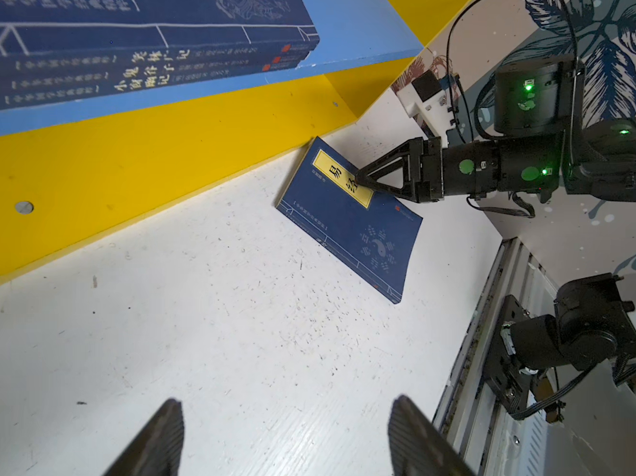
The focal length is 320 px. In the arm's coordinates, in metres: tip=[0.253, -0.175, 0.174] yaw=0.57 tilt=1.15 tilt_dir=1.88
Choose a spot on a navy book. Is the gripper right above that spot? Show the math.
Navy book: pixel (353, 218)
Spot straight below the gripper: (155, 446)
Error right in the picture ≈ 0.192 m
Error up in the picture ≈ 0.232 m
Picture right, in the arm's axes = (cos(yaw), sin(yaw)) = (cos(0.57), sin(0.57)) = (0.842, 0.540)
Picture up, in the arm's axes = (-sin(yaw), cos(yaw)) = (-0.540, 0.842)
Move = error right * picture right + error up * picture up = 0.192 * (0.842, 0.540) + 0.232 * (-0.540, 0.842) = (0.036, 0.299) m
New position = tip + move = (0.253, -0.175) + (0.036, 0.299) = (0.289, 0.124) m
Distance to move = sqrt(0.036^2 + 0.299^2) = 0.301 m
Lined up (within 0.02 m)? 0.301 >= 0.02, so no
